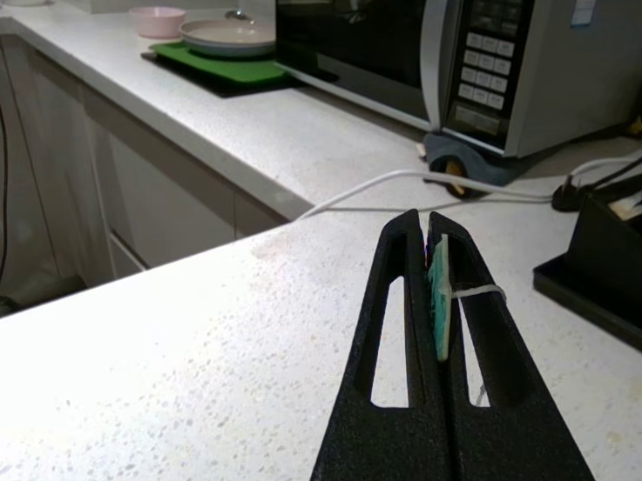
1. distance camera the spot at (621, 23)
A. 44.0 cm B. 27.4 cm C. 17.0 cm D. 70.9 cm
D.
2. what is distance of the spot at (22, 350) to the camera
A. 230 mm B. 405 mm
B.
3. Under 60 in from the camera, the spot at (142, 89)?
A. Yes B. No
A.
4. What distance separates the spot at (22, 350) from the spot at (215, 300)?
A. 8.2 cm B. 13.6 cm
B.
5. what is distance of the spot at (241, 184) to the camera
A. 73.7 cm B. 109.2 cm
A.
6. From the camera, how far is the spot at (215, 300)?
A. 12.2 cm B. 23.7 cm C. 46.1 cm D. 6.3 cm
C.
